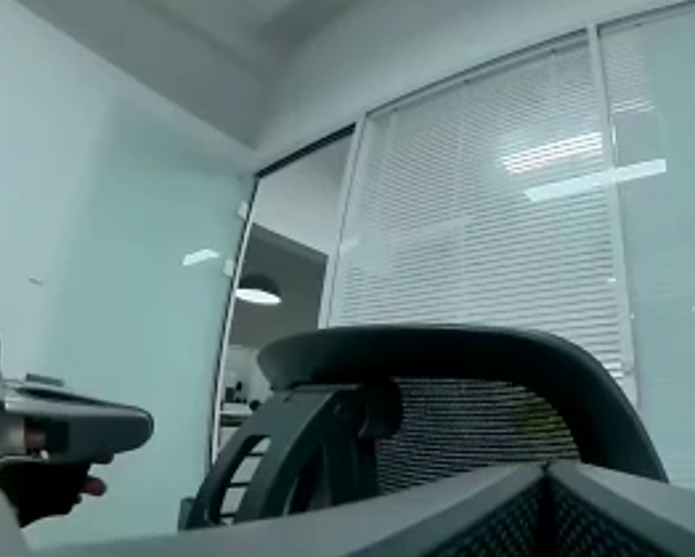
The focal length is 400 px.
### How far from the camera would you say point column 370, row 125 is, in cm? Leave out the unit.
182.3

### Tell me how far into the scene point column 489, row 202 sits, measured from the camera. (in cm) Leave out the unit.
120.3

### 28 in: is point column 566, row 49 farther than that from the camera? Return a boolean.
True

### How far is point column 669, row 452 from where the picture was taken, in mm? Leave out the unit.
635

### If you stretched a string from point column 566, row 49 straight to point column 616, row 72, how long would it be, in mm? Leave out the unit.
251

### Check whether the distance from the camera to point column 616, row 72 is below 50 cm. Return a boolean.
False

